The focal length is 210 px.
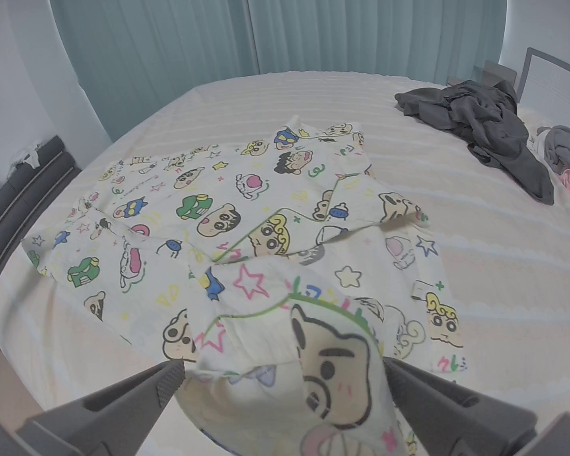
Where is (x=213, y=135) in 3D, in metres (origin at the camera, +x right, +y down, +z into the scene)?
(-0.152, -0.205, 0.424)

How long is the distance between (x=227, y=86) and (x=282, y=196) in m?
0.963

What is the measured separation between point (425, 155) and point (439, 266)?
23.0 centimetres

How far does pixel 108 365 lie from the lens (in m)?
0.117

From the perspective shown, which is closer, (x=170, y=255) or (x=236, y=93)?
(x=170, y=255)

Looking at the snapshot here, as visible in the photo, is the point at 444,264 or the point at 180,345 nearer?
the point at 180,345

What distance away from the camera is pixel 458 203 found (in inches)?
8.77

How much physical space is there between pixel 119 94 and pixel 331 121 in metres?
2.187

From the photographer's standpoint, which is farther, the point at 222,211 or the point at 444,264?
the point at 222,211

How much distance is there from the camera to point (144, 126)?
0.648 metres

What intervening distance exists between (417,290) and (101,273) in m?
0.319

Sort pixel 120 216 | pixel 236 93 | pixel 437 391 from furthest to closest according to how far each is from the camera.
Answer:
pixel 236 93 > pixel 120 216 > pixel 437 391

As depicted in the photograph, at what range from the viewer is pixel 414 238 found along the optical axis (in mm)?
187

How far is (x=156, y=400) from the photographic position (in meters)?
0.053

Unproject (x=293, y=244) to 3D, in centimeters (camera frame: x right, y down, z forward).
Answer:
(0.8, 1.5, 18.8)

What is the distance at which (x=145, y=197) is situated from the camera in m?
0.283

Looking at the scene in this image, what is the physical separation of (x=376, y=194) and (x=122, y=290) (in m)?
0.269

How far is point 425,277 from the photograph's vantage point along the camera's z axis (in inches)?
6.19

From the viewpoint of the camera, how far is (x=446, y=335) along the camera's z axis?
0.121 m

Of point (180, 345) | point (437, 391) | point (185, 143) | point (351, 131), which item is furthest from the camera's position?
point (185, 143)

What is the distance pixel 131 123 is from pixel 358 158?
2412 mm

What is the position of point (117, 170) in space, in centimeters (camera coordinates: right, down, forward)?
(-36.7, -14.0, 37.5)

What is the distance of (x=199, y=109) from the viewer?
63.2 centimetres
